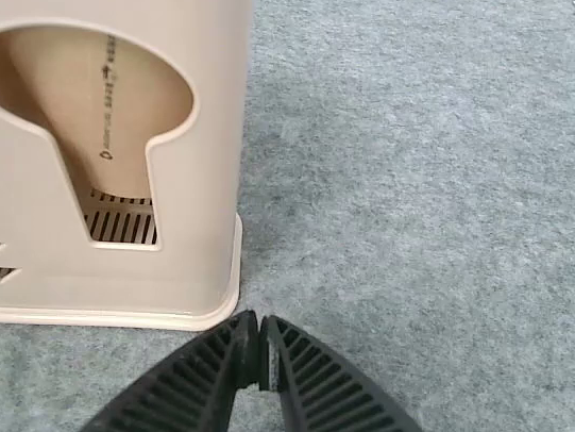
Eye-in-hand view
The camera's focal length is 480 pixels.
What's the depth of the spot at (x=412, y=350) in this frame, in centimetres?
18.6 cm

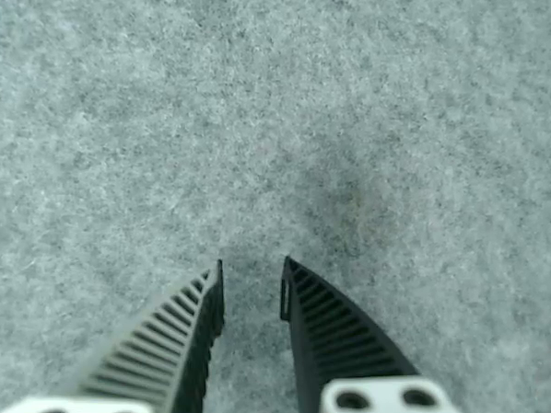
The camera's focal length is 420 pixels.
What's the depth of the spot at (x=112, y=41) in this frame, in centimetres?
13.7 cm

